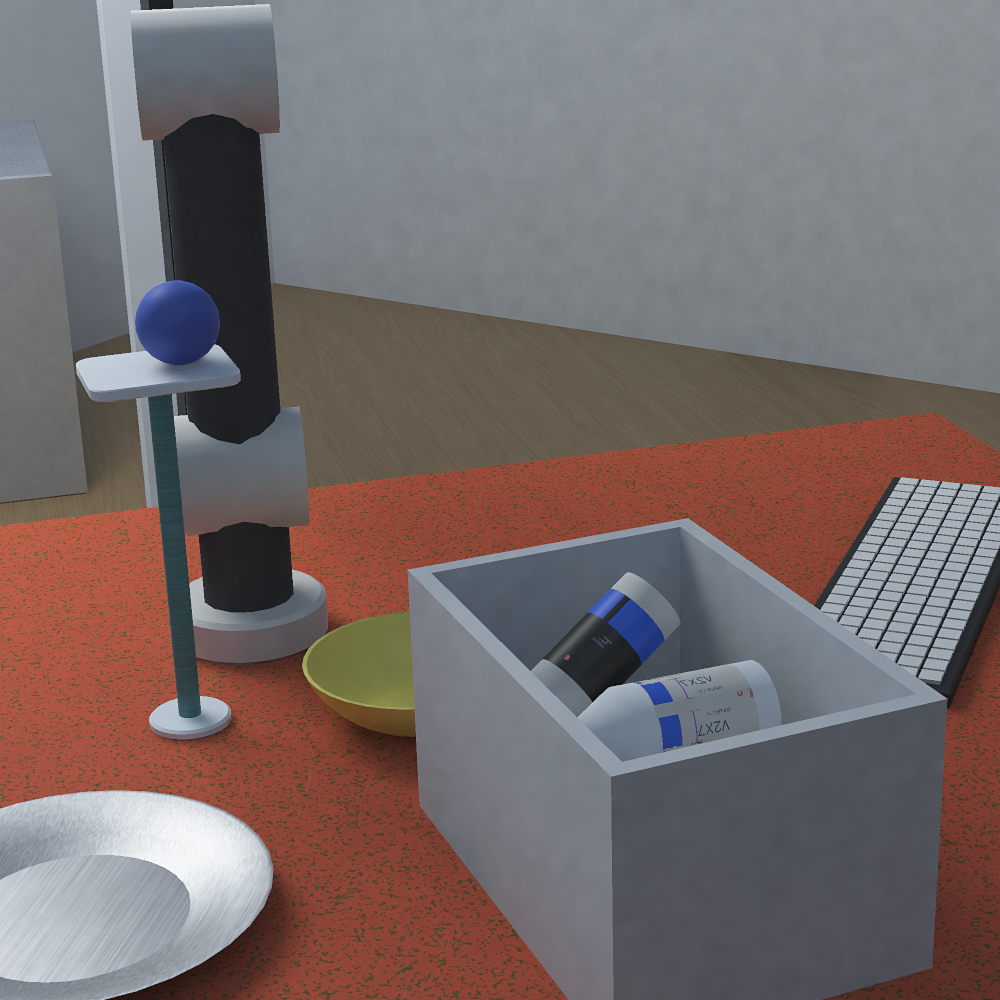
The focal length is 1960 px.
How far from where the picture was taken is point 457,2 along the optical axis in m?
4.686

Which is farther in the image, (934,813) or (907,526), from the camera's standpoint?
(907,526)

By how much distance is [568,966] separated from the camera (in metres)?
1.087

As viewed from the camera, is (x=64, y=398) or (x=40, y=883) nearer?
(x=40, y=883)

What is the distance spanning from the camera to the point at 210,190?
1435mm

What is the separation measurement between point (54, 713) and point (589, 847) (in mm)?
565

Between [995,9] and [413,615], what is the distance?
309.5 centimetres

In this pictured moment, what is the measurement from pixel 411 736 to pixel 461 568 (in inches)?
7.44

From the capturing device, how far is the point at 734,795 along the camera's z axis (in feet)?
3.344

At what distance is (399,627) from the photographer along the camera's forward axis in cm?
149.0

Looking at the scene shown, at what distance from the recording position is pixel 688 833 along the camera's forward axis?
1.015 meters

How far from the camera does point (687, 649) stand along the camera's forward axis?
52.02 inches

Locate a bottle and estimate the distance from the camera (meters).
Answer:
(607,643), 1.200 meters

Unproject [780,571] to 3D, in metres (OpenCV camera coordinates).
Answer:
(0.237, 0.060, 1.659)

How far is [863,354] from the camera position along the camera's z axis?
436.5 centimetres

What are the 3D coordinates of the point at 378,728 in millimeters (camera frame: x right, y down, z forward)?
(-85, 160, 1369)

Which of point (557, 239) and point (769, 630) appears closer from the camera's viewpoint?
point (769, 630)

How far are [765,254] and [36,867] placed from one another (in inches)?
133.97
